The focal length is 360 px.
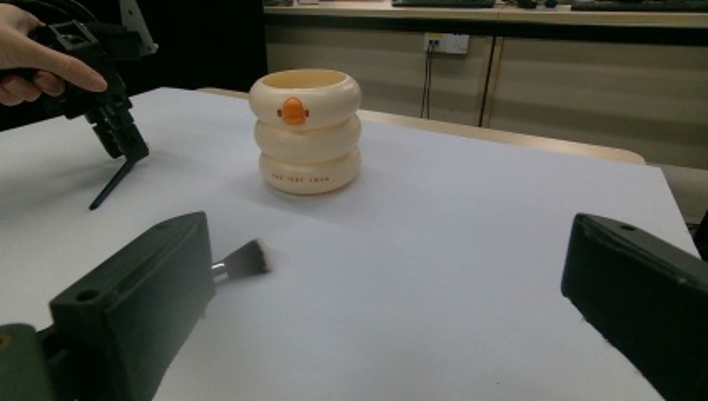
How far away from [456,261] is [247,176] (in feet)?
0.767

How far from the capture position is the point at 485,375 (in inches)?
7.40

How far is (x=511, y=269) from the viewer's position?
256 millimetres

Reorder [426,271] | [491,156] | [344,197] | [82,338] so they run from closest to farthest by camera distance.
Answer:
[82,338] < [426,271] < [344,197] < [491,156]

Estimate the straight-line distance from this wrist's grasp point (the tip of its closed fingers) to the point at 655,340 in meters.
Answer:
0.068

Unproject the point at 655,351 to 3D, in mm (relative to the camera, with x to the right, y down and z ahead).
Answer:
(56, 28, 67)

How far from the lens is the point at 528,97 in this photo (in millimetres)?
1455

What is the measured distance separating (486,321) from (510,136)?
0.383 m

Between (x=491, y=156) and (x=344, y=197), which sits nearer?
(x=344, y=197)

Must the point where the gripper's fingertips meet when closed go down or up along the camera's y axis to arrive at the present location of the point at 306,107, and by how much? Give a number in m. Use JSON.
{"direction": "up", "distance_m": 0.081}

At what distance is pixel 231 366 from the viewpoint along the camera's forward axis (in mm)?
195

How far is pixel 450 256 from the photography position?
0.269 meters

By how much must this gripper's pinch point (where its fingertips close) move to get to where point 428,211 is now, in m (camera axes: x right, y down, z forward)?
(0.058, 0.004, 0.210)

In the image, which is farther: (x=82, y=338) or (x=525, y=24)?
(x=525, y=24)

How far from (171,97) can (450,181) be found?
52.9 centimetres

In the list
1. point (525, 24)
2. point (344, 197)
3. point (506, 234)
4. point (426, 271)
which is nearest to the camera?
point (426, 271)

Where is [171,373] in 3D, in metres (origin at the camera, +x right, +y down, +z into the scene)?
(-0.097, 0.092, 0.191)

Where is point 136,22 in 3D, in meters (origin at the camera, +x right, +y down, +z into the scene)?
(-0.224, -0.182, 0.371)

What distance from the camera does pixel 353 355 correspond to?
0.199 metres

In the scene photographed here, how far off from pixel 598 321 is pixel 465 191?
279 mm

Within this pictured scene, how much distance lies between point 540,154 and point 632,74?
4.008 ft

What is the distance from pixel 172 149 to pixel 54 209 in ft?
0.479

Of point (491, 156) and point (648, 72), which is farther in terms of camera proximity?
point (648, 72)

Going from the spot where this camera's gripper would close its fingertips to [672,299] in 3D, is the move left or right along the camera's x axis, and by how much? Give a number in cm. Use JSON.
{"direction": "right", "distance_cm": 4.6}

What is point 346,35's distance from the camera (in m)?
1.625

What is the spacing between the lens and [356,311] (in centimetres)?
22.6

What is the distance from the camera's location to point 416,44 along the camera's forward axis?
151.3 centimetres
